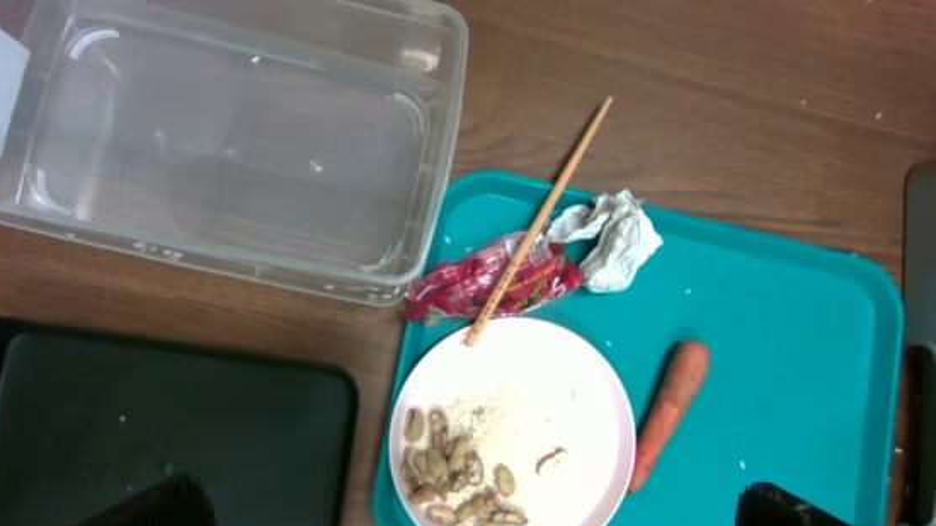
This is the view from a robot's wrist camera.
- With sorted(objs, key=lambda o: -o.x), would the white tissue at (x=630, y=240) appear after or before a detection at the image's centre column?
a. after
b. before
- b.
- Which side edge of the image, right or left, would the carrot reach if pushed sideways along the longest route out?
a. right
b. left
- b.
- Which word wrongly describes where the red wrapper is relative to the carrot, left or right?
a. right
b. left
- a.
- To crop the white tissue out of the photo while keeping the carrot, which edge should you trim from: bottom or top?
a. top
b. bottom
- a.
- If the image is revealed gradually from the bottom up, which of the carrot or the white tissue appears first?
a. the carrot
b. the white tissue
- a.
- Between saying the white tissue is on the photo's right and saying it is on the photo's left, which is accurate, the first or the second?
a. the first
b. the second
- a.
